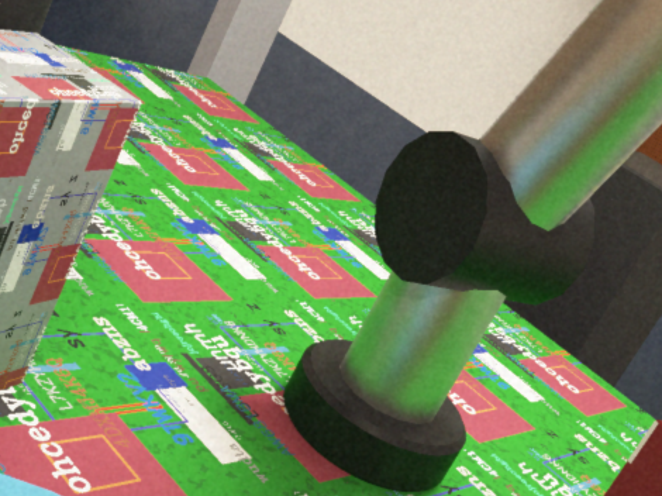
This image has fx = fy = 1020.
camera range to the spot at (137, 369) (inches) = 23.0
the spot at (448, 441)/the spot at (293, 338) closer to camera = spot at (448, 441)
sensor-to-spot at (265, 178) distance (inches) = 39.9
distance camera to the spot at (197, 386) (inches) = 23.6
